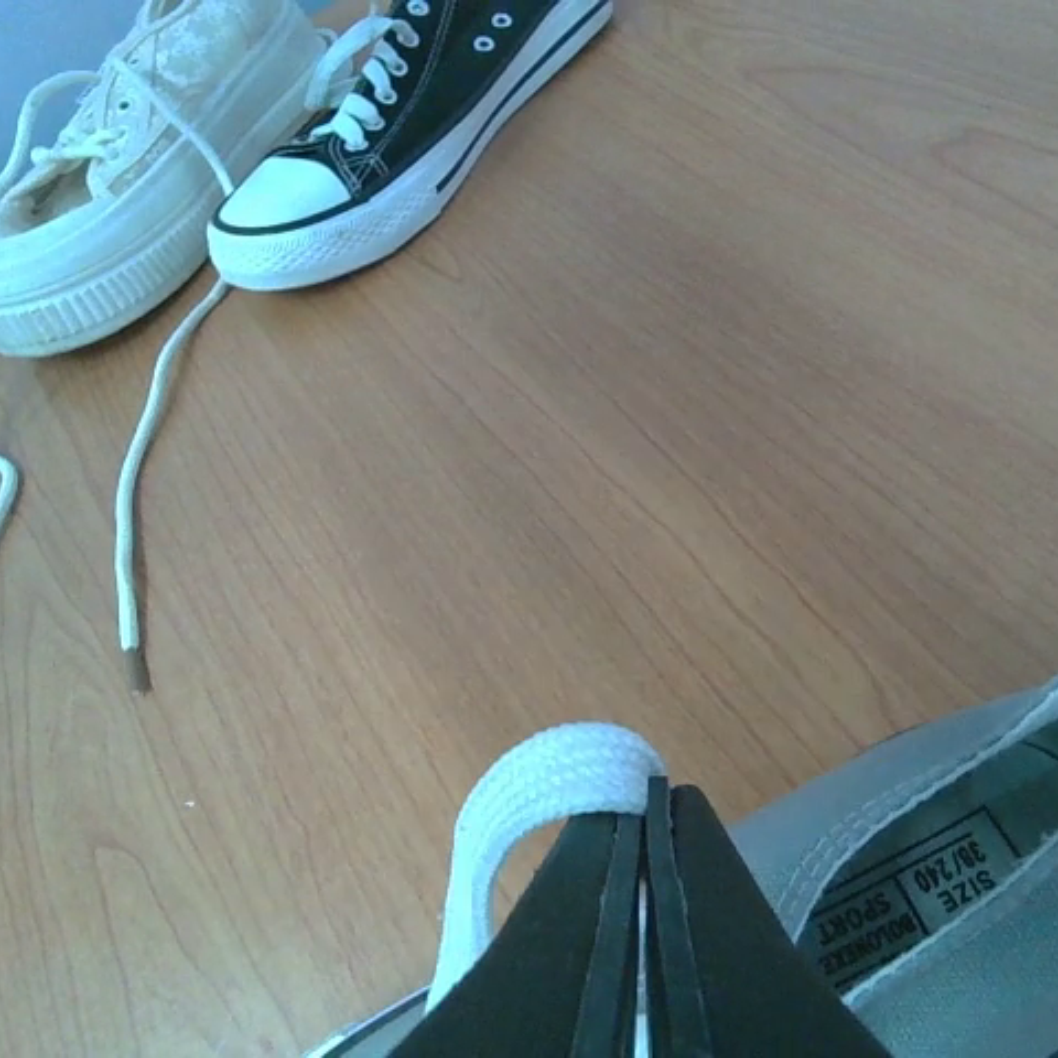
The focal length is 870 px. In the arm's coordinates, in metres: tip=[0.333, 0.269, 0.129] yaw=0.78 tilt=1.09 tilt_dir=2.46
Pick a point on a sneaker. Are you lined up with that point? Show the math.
Sneaker: at (373, 170)
Going straight down, the gripper lands at: (640, 833)
Offset right in the picture ≈ -0.133 m
Offset up in the picture ≈ 0.302 m
Picture right, in the arm's axes = (cos(yaw), sin(yaw)) = (cos(0.78), sin(0.78)) = (0.711, 0.703)
Picture up, in the arm's axes = (-sin(yaw), cos(yaw)) = (-0.703, 0.711)
Move = offset right × picture right + offset up × picture up = -0.133 × (0.711, 0.703) + 0.302 × (-0.703, 0.711) = (-0.307, 0.121) m
Target = tip + move = (0.333, 0.269) + (-0.307, 0.121) = (0.026, 0.390) m
Distance to move = √((-0.307)² + 0.121²) = 0.330 m
Lined up (within 0.02 m)? 0.330 ≥ 0.02, so no
